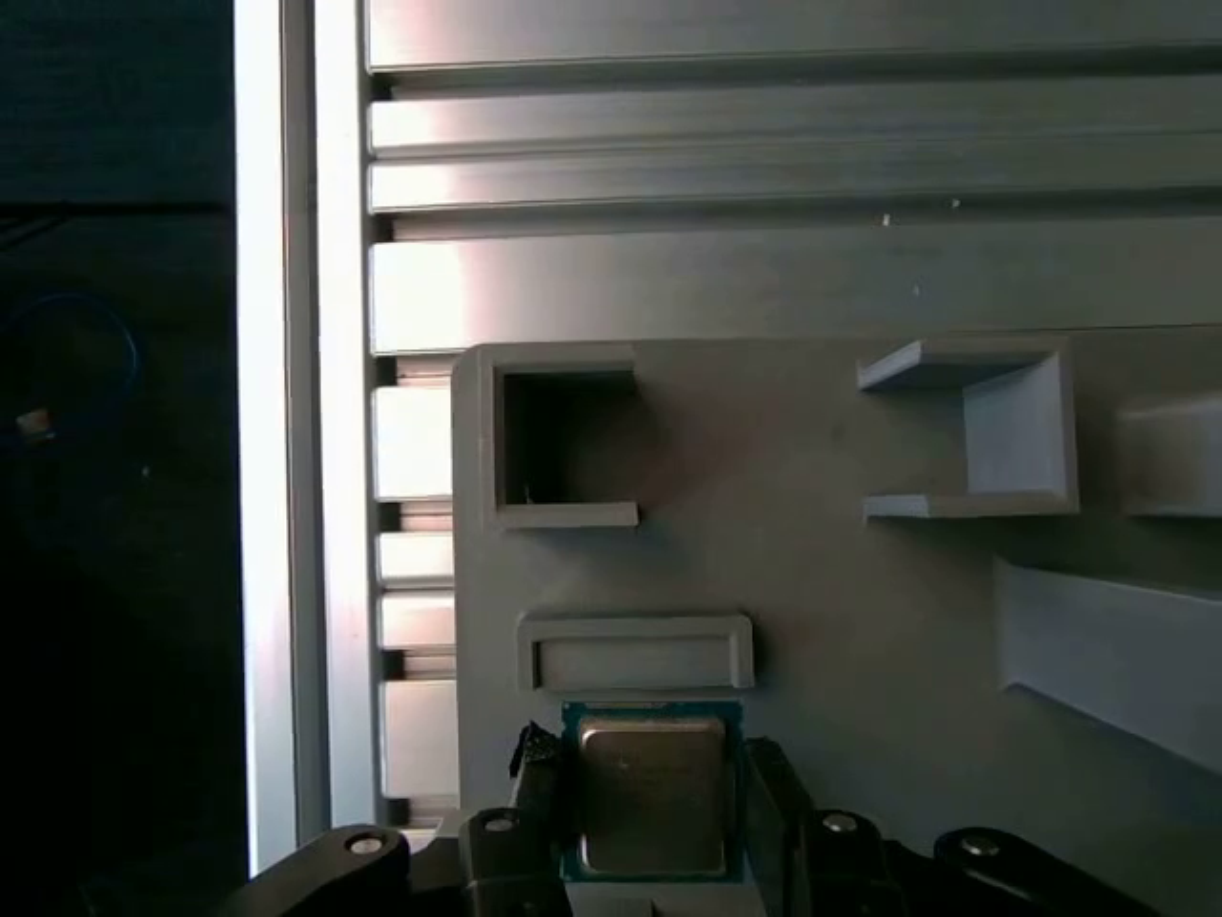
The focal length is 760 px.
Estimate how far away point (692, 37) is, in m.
0.209
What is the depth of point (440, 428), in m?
0.206
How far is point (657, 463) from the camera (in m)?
0.199
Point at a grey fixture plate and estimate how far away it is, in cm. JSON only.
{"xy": [753, 453], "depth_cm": 19.9}
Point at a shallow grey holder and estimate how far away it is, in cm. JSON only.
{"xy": [1012, 383], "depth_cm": 17.5}
